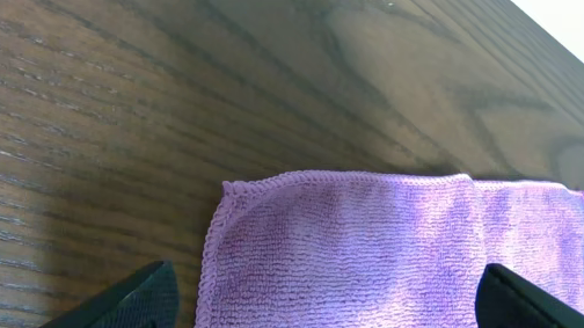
tool tip to the cloth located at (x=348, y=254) (inches): 2.7
